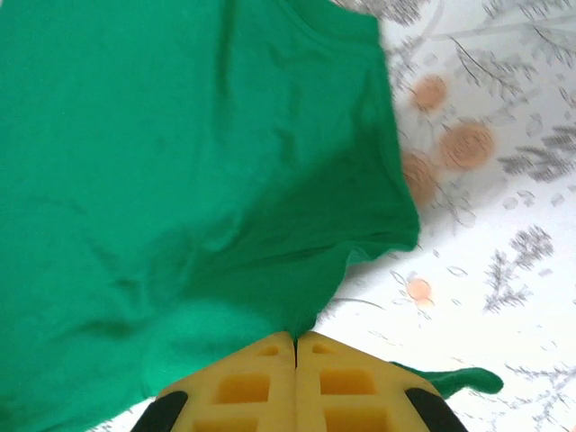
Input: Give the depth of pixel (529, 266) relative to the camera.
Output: About 18.7 cm.
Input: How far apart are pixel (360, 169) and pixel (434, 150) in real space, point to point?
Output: About 4.5 cm.
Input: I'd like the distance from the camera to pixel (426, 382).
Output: About 6.5 cm.
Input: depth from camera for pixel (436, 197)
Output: About 20.8 cm.
